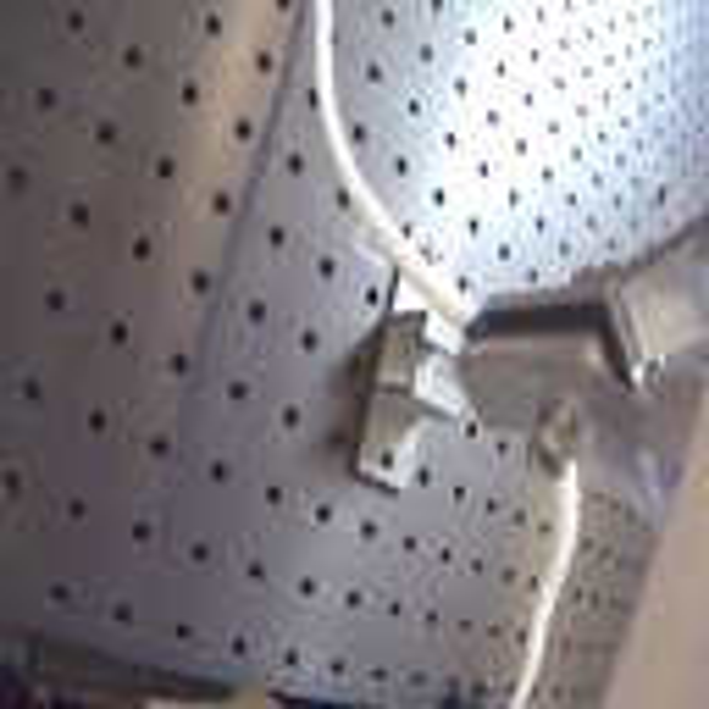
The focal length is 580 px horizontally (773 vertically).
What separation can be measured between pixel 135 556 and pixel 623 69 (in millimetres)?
391

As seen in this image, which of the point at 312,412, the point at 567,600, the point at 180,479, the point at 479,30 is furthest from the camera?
the point at 567,600

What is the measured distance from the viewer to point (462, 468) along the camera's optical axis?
286 mm

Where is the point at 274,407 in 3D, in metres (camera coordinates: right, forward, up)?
(-0.034, 0.228, -0.014)

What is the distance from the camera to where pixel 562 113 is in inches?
13.07

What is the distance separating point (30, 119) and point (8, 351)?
0.061 metres

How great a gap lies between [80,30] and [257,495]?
6.17 inches

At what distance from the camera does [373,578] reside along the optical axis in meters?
0.256

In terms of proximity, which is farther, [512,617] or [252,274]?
[512,617]

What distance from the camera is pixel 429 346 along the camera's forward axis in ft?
0.852

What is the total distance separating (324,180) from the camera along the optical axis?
24.0 cm

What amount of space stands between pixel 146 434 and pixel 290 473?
0.199ft

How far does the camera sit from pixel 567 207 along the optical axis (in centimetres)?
33.3

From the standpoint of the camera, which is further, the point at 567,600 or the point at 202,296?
the point at 567,600

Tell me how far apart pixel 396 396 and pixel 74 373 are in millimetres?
130

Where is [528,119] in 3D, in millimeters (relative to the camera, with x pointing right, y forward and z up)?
(97, 314, 104)

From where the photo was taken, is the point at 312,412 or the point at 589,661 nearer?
the point at 312,412

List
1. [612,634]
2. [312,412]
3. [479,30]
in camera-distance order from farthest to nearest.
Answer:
[612,634]
[479,30]
[312,412]

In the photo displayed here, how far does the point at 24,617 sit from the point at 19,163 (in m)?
0.118

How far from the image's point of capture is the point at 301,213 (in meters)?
0.234

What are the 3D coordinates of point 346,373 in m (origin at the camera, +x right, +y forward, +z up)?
(-0.006, 0.247, -0.005)

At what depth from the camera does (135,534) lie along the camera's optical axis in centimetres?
21.1

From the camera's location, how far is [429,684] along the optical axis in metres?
0.275
